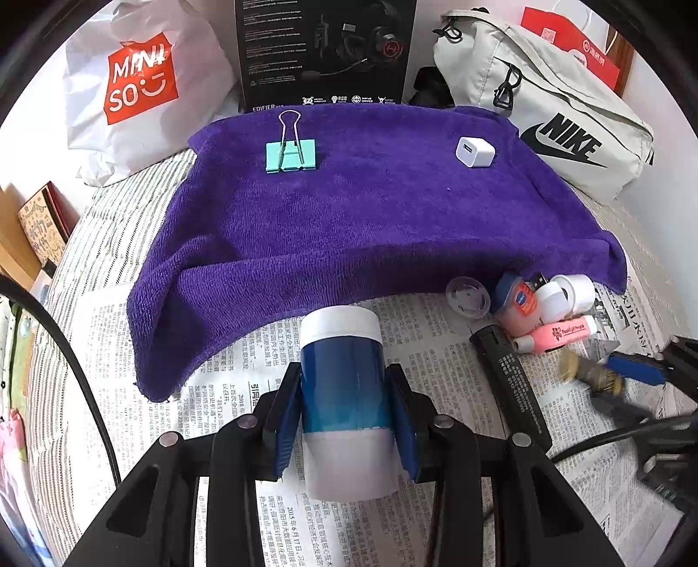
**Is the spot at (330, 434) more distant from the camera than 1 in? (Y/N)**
Y.

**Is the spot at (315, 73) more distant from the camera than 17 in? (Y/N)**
N.

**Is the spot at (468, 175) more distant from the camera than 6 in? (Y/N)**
Y.

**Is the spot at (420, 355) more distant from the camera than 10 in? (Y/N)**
N.

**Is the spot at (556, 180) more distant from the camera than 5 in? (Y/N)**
Y.

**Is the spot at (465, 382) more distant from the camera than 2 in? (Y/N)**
Y.

